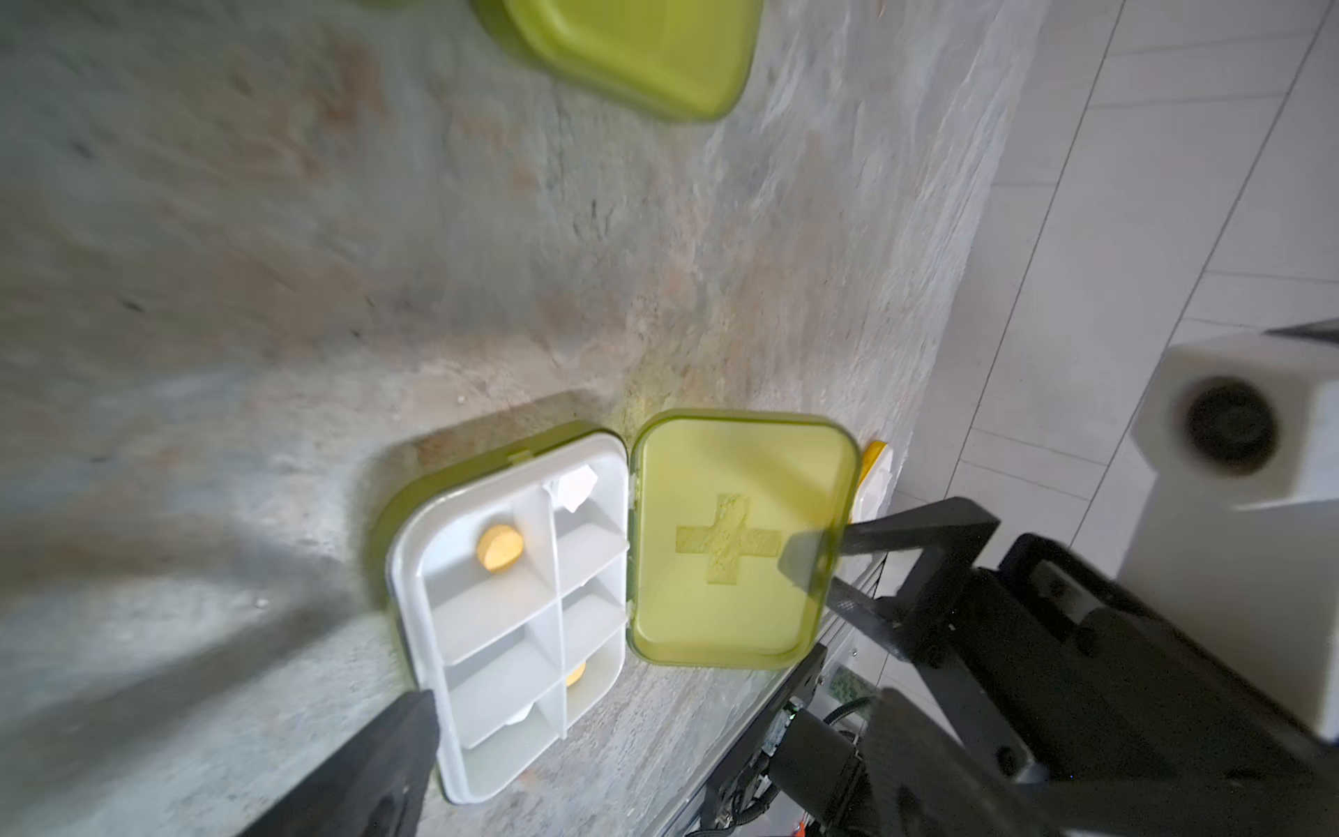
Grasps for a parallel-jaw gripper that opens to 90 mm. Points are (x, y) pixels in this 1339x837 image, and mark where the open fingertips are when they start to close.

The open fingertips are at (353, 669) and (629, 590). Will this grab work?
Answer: No

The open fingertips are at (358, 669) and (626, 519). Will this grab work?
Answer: Yes

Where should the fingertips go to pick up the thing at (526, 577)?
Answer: [[364, 709], [629, 535]]

